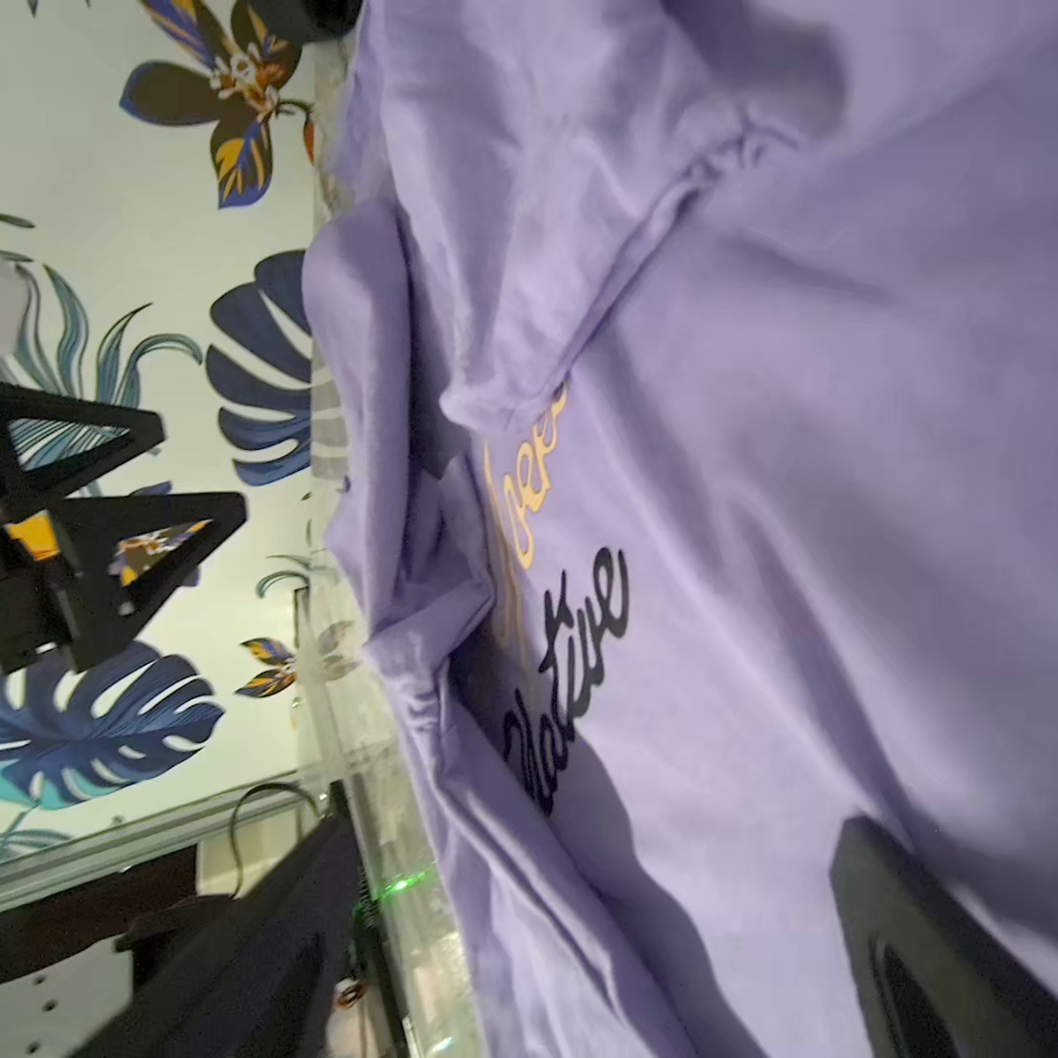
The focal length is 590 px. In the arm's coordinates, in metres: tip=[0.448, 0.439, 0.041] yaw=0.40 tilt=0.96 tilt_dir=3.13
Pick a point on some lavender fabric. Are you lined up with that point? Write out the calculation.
Lavender fabric: pixel (914, 413)
Going straight down, the gripper lands at: (743, 784)
Error right in the image ≈ 0.032 m
Error up in the image ≈ 0.066 m
Image right, in the arm's axes = (cos(yaw), sin(yaw)) = (cos(0.40), sin(0.40)) = (0.921, 0.389)
Image up, in the arm's axes = (-sin(yaw), cos(yaw)) = (-0.389, 0.921)
Move = error right * image right + error up * image up = 0.032 * (0.921, 0.389) + 0.066 * (-0.389, 0.921) = (0.004, 0.073) m
New position = tip + move = (0.448, 0.439) + (0.004, 0.073) = (0.452, 0.512) m
Length of the move = sqrt(0.004^2 + 0.073^2) = 0.073 m
Lined up (within 0.02 m)? 0.073 >= 0.02, so no
